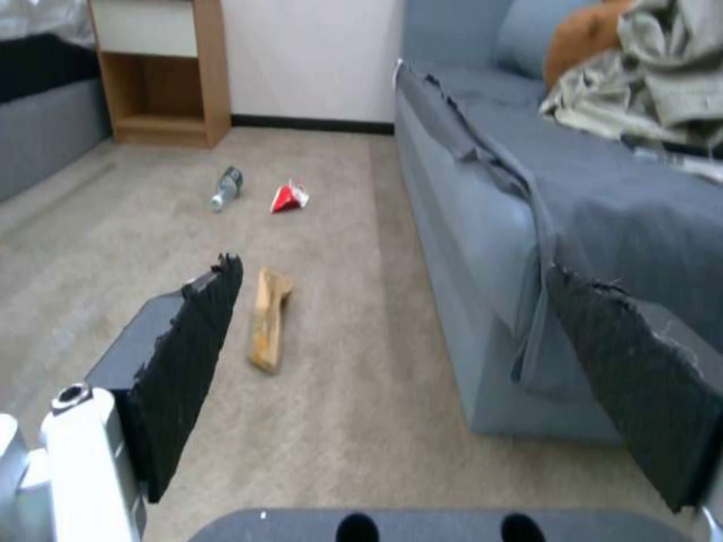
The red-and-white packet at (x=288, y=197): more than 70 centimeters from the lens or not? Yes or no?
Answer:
yes
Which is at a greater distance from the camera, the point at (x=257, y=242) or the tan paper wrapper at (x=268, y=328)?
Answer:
the point at (x=257, y=242)
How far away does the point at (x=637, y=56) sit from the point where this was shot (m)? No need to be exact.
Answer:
0.69 meters
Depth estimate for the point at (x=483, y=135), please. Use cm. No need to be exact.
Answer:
59 centimeters
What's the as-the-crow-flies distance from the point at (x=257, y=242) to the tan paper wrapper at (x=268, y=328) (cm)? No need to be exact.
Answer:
38 centimeters
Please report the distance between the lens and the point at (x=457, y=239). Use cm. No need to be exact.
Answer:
59 centimeters
